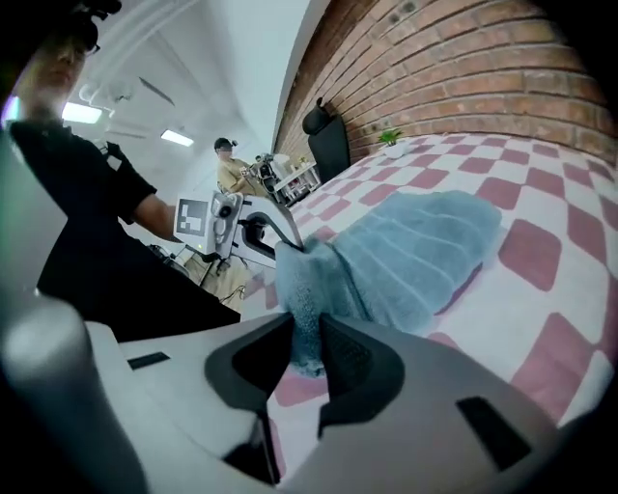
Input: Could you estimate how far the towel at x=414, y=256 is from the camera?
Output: 14.0cm
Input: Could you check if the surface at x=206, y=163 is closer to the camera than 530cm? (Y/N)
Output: Y
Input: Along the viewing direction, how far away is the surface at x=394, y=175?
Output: 31.5cm
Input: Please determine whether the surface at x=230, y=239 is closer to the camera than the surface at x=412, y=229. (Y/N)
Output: N
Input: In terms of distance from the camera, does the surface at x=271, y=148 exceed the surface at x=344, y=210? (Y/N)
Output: Y
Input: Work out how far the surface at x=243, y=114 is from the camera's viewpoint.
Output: 244.8cm
